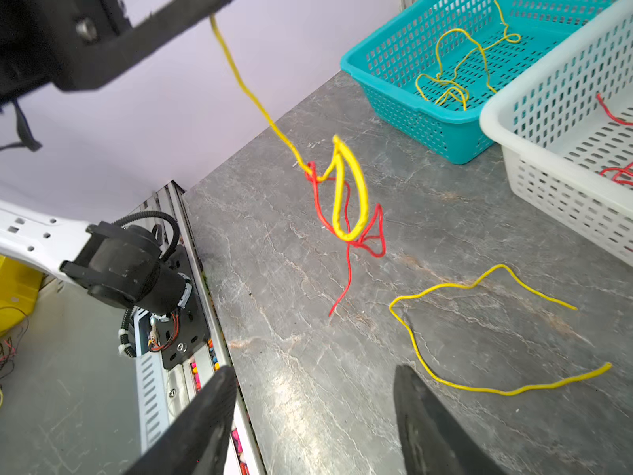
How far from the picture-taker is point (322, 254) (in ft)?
1.217

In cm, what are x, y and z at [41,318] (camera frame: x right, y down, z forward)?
(-54.9, 15.1, 53.1)

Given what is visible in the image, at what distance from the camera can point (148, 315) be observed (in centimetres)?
43.2

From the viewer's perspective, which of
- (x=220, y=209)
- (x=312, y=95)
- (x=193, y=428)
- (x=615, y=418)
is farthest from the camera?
(x=312, y=95)

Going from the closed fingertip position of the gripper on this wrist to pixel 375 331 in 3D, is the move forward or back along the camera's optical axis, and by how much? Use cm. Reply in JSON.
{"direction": "forward", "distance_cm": 19.9}

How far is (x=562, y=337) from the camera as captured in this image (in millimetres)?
236

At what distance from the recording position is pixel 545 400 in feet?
0.725

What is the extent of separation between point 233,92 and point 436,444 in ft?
2.102

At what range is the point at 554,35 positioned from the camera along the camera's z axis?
413 millimetres

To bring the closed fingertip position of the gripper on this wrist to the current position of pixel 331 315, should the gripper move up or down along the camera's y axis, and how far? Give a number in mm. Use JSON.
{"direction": "down", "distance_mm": 39}

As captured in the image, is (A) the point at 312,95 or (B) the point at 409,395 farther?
(A) the point at 312,95

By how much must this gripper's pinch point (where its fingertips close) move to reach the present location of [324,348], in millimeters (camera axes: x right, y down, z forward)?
(11, 70, 210)

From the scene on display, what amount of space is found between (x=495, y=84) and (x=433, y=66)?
0.116 m

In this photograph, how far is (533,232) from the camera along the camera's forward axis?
0.287m

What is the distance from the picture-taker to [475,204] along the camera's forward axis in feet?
1.068

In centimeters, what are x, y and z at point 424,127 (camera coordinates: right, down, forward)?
(14.0, -13.5, 34.4)

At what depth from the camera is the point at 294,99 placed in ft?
2.092

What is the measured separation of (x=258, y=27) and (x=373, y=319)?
565mm

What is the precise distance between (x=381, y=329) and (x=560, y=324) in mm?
157

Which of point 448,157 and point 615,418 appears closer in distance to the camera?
point 615,418

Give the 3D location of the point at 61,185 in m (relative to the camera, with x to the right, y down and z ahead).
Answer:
(-0.505, -0.098, 0.518)

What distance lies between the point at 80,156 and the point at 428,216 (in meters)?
0.633

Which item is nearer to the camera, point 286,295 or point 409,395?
point 409,395

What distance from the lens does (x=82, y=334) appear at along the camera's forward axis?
1.527 ft

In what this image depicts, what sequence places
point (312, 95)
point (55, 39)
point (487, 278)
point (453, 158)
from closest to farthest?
point (55, 39) < point (487, 278) < point (453, 158) < point (312, 95)

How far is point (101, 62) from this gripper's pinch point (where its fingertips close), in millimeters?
149

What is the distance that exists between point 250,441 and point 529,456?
0.816ft
